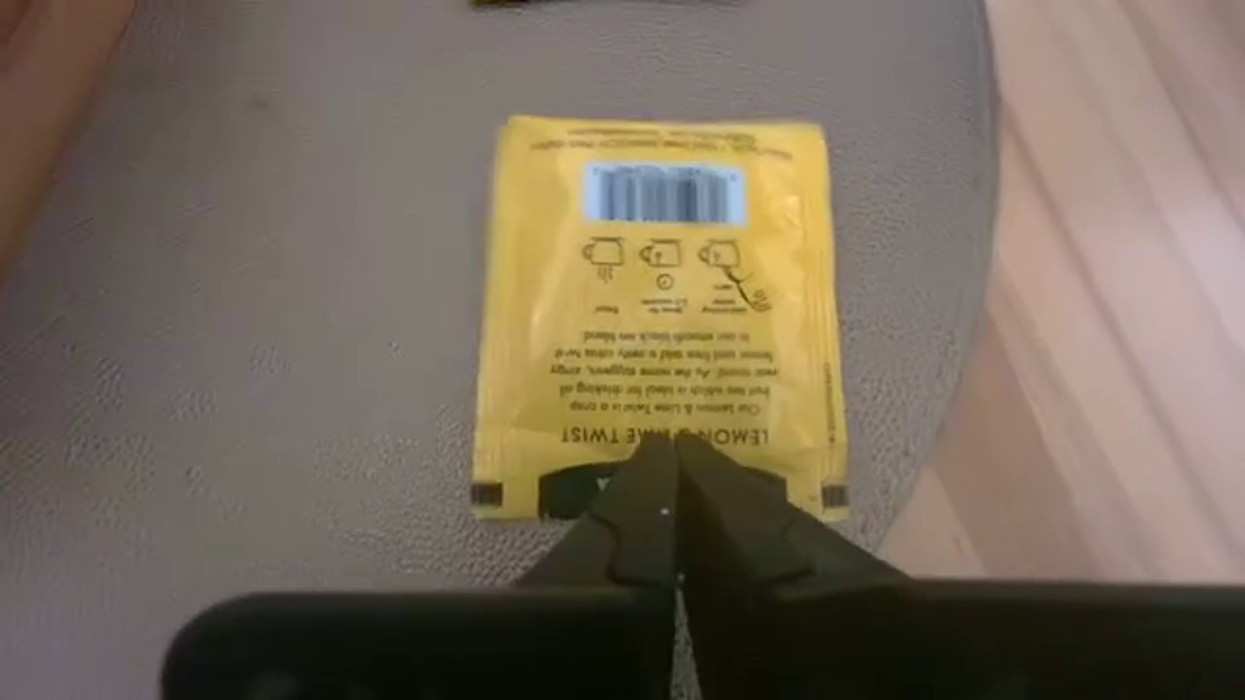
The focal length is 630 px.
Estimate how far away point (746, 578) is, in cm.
6.7
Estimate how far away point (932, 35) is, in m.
0.138
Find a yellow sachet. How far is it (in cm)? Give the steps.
Pixel: (664, 319)
Edge pixels: (484, 316), (834, 318)
Size in the image = √((834 - 484)² + (318 - 316)²) = 350 px
Physical size ≈ 6.4 cm
Distance = focal length × physical size / size in the image = 630 × 6.4 / 350 = 11.5 cm
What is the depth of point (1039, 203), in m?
0.129
